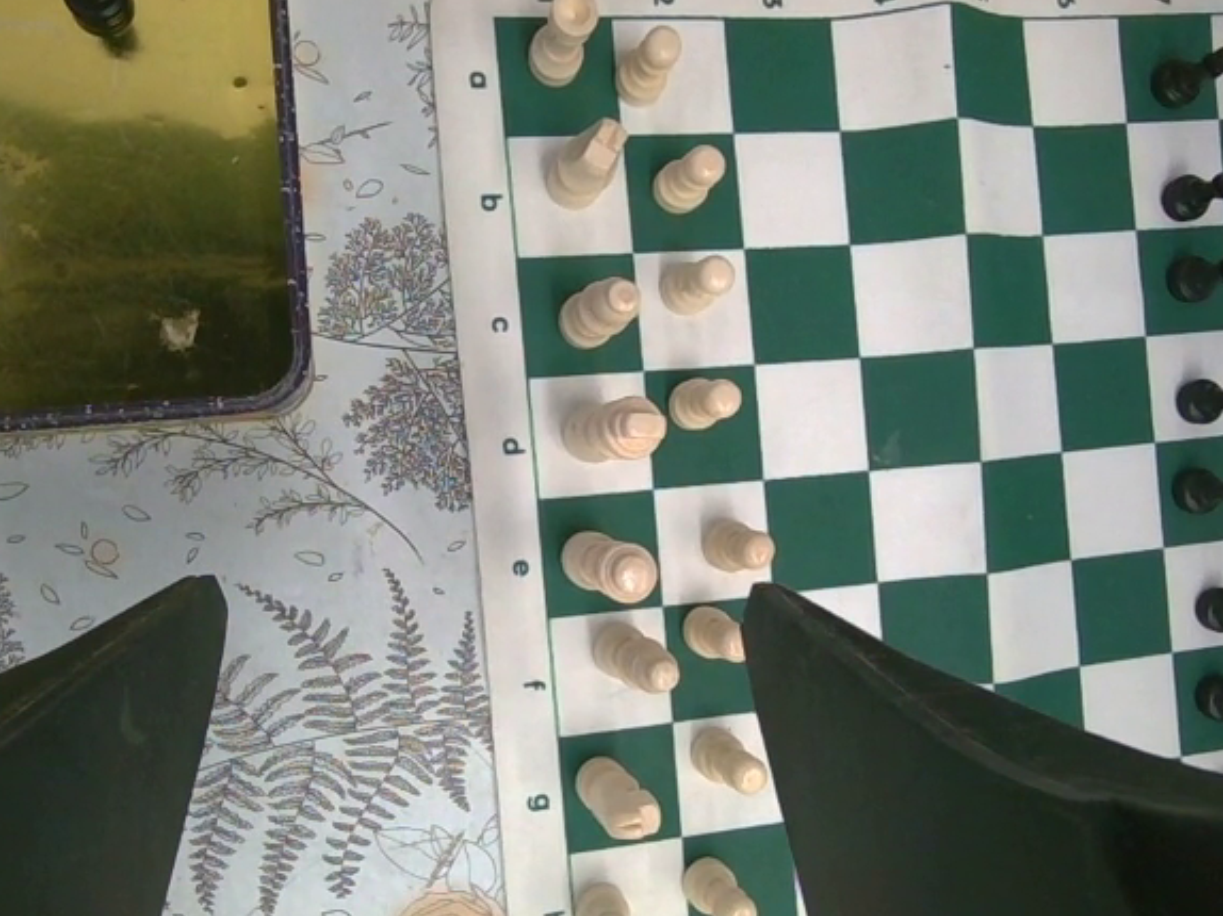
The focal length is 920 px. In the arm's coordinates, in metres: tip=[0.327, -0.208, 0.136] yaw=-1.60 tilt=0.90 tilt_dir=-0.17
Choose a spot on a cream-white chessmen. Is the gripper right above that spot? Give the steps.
Cream-white chessmen: at (555, 50)
Going straight down, the gripper lands at: (417, 554)
Gap right in the picture ≈ 0.039 m
Gap up in the picture ≈ 0.149 m
Picture right, in the arm's axes = (cos(yaw), sin(yaw)) = (cos(-1.60), sin(-1.60)) = (-0.029, -1.000)
Picture up, in the arm's axes = (-sin(yaw), cos(yaw)) = (1.000, -0.029)
Move = gap right * picture right + gap up * picture up = 0.039 * (-0.029, -1.000) + 0.149 * (1.000, -0.029) = (0.148, -0.043) m
Target = tip + move = (0.327, -0.208) + (0.148, -0.043) = (0.475, -0.251) m
Length of the move = sqrt(0.148^2 + (-0.043)^2) = 0.154 m
Lined up (within 0.02 m)? 0.154 >= 0.02, so no
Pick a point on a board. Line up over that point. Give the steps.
Board: at (957, 344)
Going straight down, the gripper lands at: (417, 554)
Gap right in the picture ≈ 0.179 m
Gap up in the picture ≈ 0.069 m
Picture right, in the arm's axes = (cos(yaw), sin(yaw)) = (cos(-1.60), sin(-1.60)) = (-0.029, -1.000)
Picture up, in the arm's axes = (-sin(yaw), cos(yaw)) = (1.000, -0.029)
Move = gap right * picture right + gap up * picture up = 0.179 * (-0.029, -1.000) + 0.069 * (1.000, -0.029) = (0.064, -0.181) m
Target = tip + move = (0.327, -0.208) + (0.064, -0.181) = (0.391, -0.389) m
Length of the move = sqrt(0.064^2 + (-0.181)^2) = 0.192 m
Already lined up (within 0.02 m)? 0.192 >= 0.02, so no
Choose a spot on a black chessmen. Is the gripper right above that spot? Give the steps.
Black chessmen: at (1177, 82)
Going straight down, the gripper lands at: (417, 554)
Gap right in the picture ≈ 0.259 m
Gap up in the picture ≈ 0.161 m
Picture right, in the arm's axes = (cos(yaw), sin(yaw)) = (cos(-1.60), sin(-1.60)) = (-0.029, -1.000)
Picture up, in the arm's axes = (-sin(yaw), cos(yaw)) = (1.000, -0.029)
Move = gap right * picture right + gap up * picture up = 0.259 * (-0.029, -1.000) + 0.161 * (1.000, -0.029) = (0.153, -0.264) m
Target = tip + move = (0.327, -0.208) + (0.153, -0.264) = (0.480, -0.472) m
Length of the move = sqrt(0.153^2 + (-0.264)^2) = 0.305 m
Lined up (within 0.02 m)? 0.305 >= 0.02, so no
